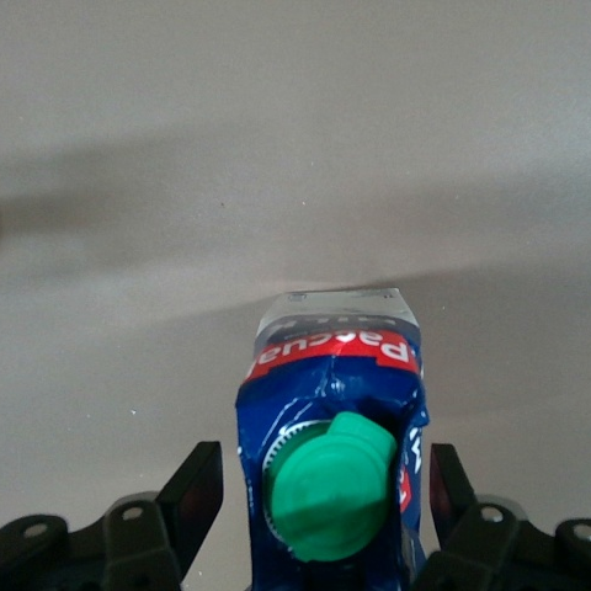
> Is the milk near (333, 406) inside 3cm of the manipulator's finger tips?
no
